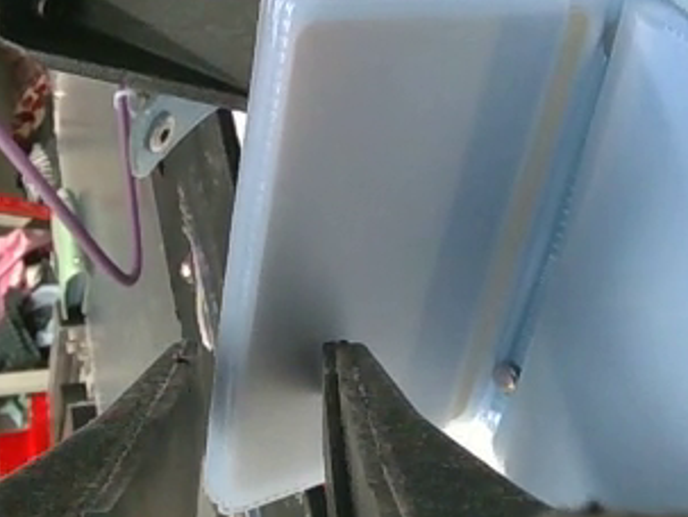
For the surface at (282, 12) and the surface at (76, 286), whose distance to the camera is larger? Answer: surface at (76, 286)
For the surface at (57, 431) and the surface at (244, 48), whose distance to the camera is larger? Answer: surface at (57, 431)
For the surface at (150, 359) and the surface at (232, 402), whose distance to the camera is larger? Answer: surface at (150, 359)
